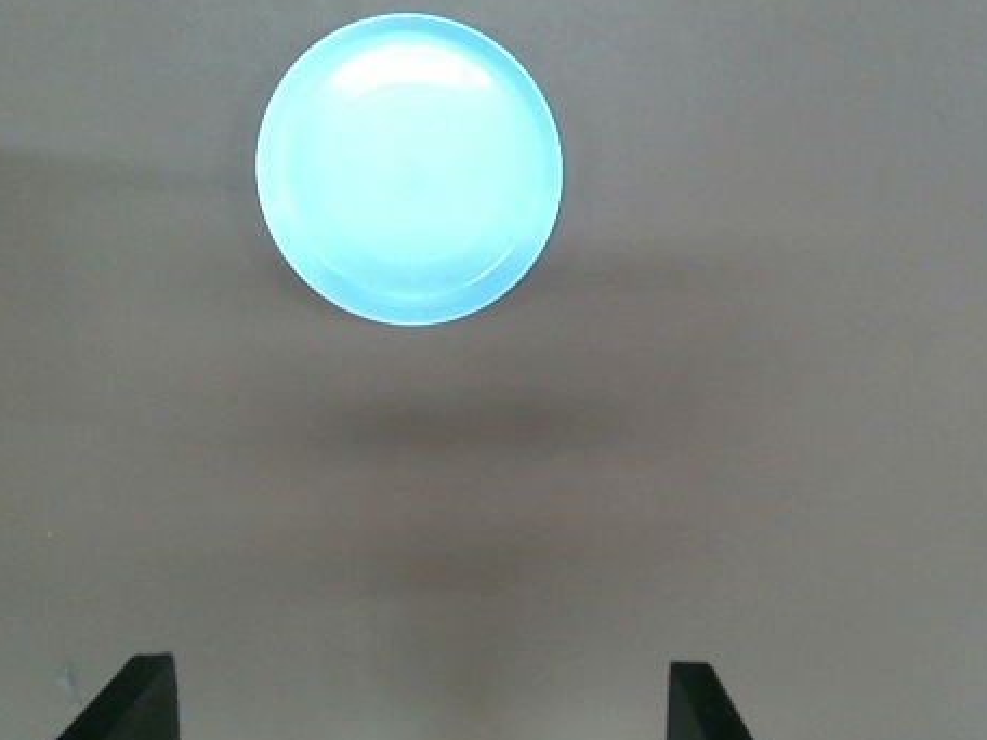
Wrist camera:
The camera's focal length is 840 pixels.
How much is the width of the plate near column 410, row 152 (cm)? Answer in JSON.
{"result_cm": 18.6}

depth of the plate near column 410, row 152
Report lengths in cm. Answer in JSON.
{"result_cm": 51.8}

